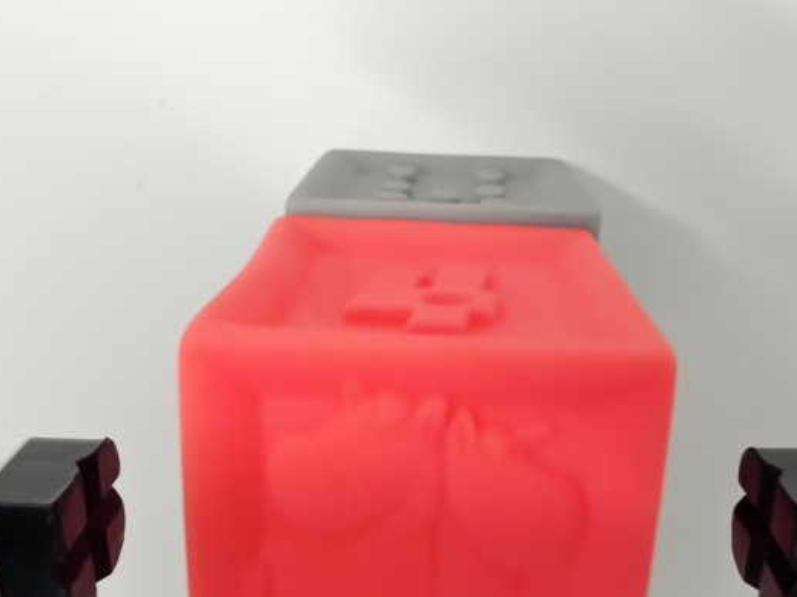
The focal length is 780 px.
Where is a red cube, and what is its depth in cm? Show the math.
Position in the image: (426, 404)
Edge pixels: (181, 421), (668, 421)
Apparent size = 668 − 181 = 487 px
Physical size ≈ 5.3 cm
Depth = focal length × physical size / apparent size = 780 × 5.3 / 487 = 8.5 cm
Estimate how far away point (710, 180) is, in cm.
18.5
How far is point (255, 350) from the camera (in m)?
0.083
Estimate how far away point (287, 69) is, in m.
0.178
